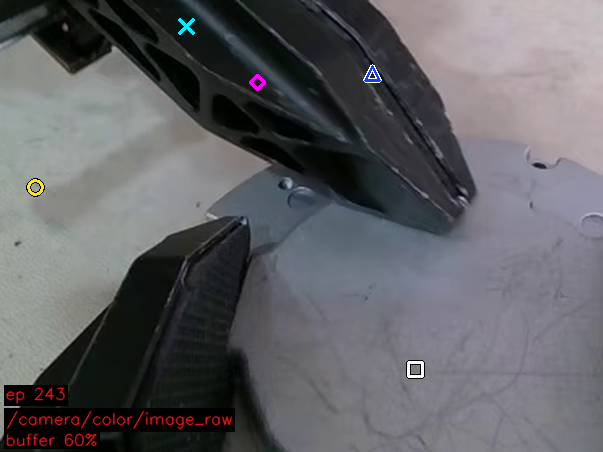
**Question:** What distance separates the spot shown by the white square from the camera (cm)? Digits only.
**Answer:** 8.7

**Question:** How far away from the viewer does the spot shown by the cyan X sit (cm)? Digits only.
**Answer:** 9.5

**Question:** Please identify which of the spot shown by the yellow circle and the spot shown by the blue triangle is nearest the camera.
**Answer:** spot shown by the blue triangle

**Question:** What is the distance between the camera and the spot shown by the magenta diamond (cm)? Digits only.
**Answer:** 9.2

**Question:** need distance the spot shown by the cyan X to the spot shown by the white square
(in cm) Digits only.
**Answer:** 5.9

